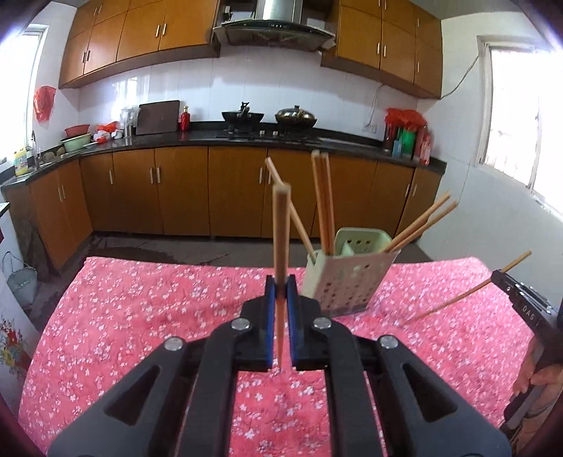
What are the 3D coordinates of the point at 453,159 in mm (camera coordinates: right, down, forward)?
(1505, -609, 1356)

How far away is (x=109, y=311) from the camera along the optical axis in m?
0.271

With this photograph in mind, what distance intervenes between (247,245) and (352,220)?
83.9cm

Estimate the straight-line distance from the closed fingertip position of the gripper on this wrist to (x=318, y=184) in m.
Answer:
0.111

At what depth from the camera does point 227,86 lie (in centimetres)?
150.6

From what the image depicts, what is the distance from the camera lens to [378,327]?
32.8 centimetres

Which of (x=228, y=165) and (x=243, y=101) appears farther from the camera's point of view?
(x=243, y=101)

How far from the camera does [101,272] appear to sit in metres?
0.342

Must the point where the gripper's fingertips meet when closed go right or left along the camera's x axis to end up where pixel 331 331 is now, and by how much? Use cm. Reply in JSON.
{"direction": "right", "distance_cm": 2.0}

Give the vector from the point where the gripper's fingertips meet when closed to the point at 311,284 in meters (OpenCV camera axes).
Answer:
(0.047, 0.046, 0.180)

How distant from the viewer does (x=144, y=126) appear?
4.868 feet

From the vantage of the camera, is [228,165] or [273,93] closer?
[228,165]

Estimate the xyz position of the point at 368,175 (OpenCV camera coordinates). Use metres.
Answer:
(0.642, -0.396, 1.455)

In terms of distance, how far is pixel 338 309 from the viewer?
1.123ft

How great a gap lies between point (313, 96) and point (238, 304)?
186.5cm

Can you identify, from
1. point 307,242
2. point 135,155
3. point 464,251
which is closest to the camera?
point 307,242

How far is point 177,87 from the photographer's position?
4.706ft

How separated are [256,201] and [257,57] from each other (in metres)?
1.282

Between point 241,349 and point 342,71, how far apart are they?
2.158 m

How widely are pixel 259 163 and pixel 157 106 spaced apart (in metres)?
1.156

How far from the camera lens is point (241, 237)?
167.2 centimetres

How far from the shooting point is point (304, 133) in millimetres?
1528

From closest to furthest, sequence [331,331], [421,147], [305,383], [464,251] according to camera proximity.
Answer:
[331,331] < [305,383] < [464,251] < [421,147]

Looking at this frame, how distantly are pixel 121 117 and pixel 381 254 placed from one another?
2183mm

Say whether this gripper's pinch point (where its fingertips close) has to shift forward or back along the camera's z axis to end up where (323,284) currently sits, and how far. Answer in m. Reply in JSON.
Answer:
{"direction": "forward", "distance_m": 0.164}

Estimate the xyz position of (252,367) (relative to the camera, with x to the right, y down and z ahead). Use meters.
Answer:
(-0.010, 0.049, 0.065)
